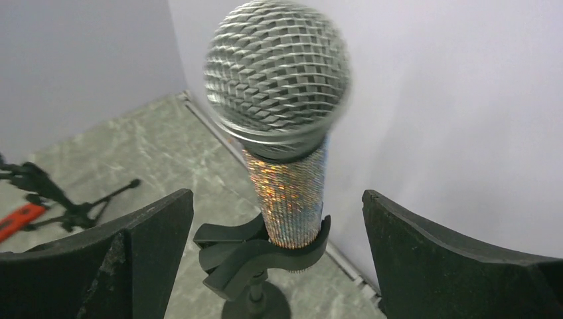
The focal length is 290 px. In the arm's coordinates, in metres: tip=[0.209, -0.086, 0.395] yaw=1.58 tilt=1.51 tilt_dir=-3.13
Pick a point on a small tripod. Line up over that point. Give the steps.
Small tripod: at (26, 176)
Spot straight below the gripper: (275, 194)
Error right in the picture ≈ -0.311 m
Error up in the picture ≈ 0.121 m
Picture right, in the arm's axes = (cos(yaw), sin(yaw)) = (cos(1.58), sin(1.58)) = (-0.009, 1.000)
Picture up, in the arm's axes = (-sin(yaw), cos(yaw)) = (-1.000, -0.009)
Move = error right × picture right + error up × picture up = -0.311 × (-0.009, 1.000) + 0.121 × (-1.000, -0.009) = (-0.118, -0.312) m
Goal = tip + move = (0.209, -0.086) + (-0.118, -0.312) = (0.091, -0.398) m
Length of the move = √((-0.118)² + (-0.312)²) = 0.334 m
Already lined up (within 0.02 m)? 0.334 ≥ 0.02, so no
